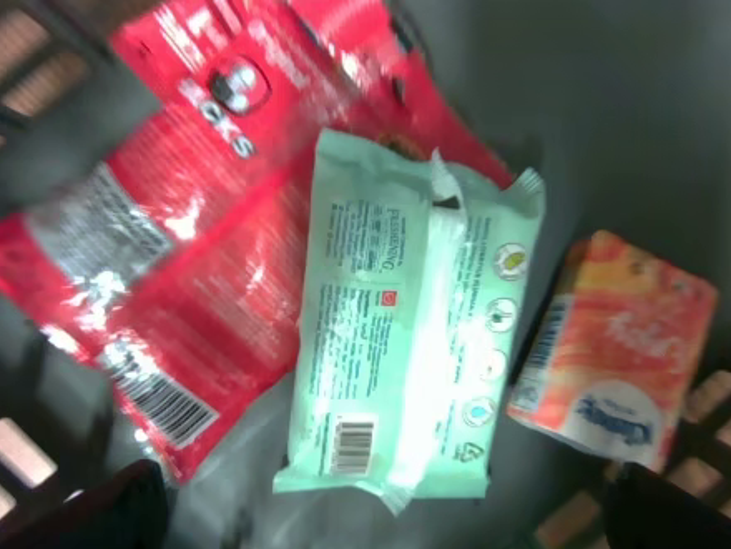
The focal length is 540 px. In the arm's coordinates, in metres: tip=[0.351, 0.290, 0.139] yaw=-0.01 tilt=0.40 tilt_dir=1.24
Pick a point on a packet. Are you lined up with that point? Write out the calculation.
Packet: at (608, 368)
Where the gripper would land: (340, 361)
Error right in the image ≈ 0.092 m
Error up in the image ≈ 0.003 m
Image right, in the arm's axes = (cos(yaw), sin(yaw)) = (cos(-0.01), sin(-0.01)) = (1.000, -0.010)
Image up, in the arm's axes = (-sin(yaw), cos(yaw)) = (0.010, 1.000)
Move = error right × image right + error up × image up = 0.092 × (1.000, -0.010) + 0.003 × (0.010, 1.000) = (0.092, 0.002) m
New position = tip + move = (0.351, 0.290) + (0.092, 0.002) = (0.443, 0.292) m
Length of the move = √(0.092² + 0.002²) = 0.092 m
Lined up (within 0.02 m)? 0.092 ≥ 0.02, so no
